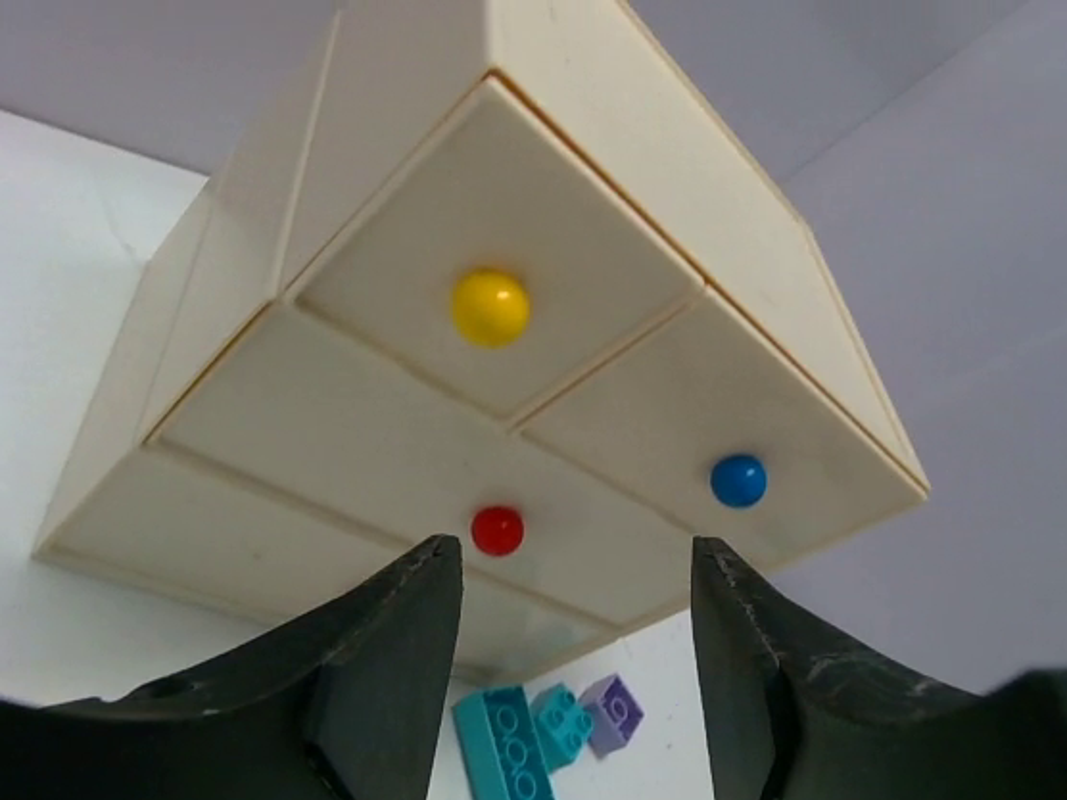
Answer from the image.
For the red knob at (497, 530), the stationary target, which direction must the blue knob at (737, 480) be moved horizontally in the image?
Left
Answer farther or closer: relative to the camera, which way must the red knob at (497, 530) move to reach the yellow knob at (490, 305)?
Closer
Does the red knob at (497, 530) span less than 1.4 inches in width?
Yes
